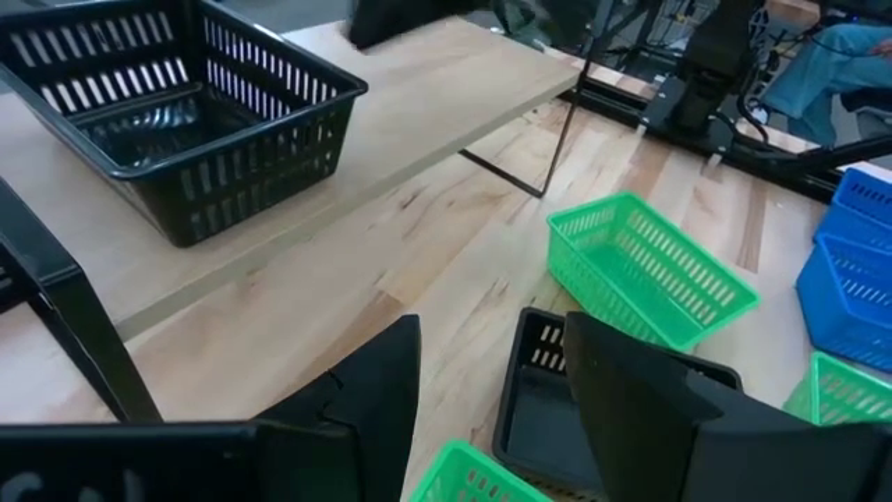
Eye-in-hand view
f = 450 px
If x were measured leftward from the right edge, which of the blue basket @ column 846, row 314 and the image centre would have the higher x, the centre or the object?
the centre
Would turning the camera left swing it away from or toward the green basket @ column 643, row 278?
away from
